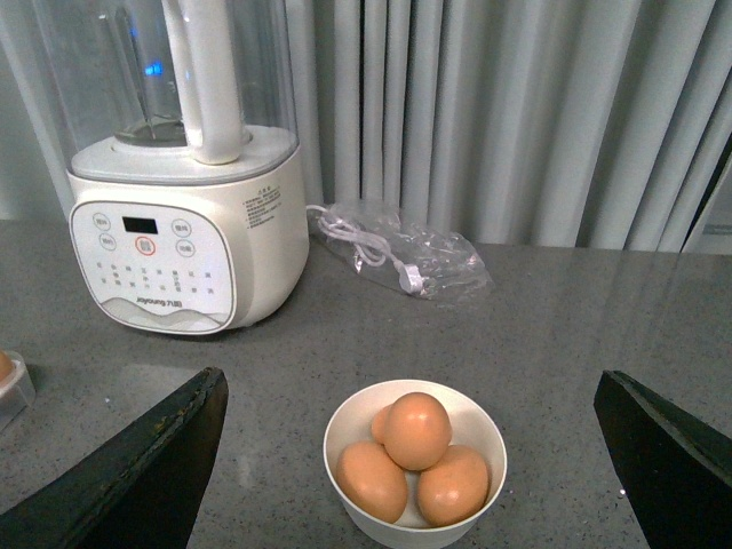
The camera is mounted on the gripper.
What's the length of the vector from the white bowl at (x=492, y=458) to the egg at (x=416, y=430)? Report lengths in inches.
2.6 inches
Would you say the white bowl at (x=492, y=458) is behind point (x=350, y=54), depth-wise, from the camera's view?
Nope
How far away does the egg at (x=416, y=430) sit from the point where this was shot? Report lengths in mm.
274 millimetres
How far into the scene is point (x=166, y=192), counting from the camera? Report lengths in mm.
364 millimetres
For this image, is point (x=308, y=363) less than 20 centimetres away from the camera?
Nope
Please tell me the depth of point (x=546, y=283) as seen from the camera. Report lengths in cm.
57.3 centimetres
